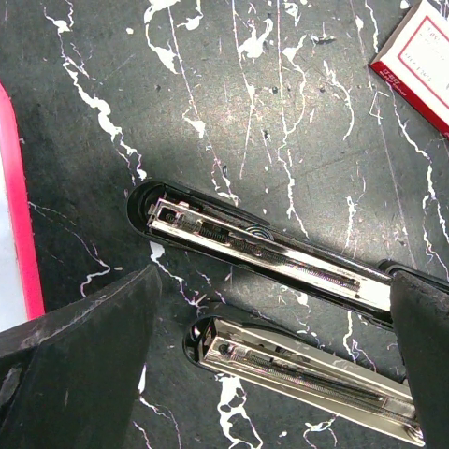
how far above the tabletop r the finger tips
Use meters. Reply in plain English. The fingertips are 0.062 m off the tabletop.
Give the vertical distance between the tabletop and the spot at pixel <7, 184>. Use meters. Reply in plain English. Measured up from the tabletop, the spot at pixel <7, 184> is at 0.053 m.
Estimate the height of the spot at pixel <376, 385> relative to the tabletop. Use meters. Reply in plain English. Relative to the tabletop, the height of the spot at pixel <376, 385> is 0.023 m.
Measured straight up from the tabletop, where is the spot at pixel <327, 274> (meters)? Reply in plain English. Measured up from the tabletop, the spot at pixel <327, 274> is at 0.023 m.
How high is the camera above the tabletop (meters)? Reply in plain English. The lens's height over the tabletop is 0.203 m.
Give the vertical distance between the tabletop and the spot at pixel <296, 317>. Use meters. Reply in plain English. The spot at pixel <296, 317> is 0.000 m above the tabletop.
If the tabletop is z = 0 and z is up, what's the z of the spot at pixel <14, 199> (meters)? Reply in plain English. Relative to the tabletop, the height of the spot at pixel <14, 199> is 0.053 m.
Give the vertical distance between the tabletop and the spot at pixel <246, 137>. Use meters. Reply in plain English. Measured up from the tabletop, the spot at pixel <246, 137> is at 0.000 m.
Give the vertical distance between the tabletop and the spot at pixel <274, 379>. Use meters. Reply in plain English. Measured up from the tabletop, the spot at pixel <274, 379> is at 0.025 m.
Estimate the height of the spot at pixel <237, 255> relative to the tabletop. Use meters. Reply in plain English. The spot at pixel <237, 255> is 0.018 m above the tabletop.
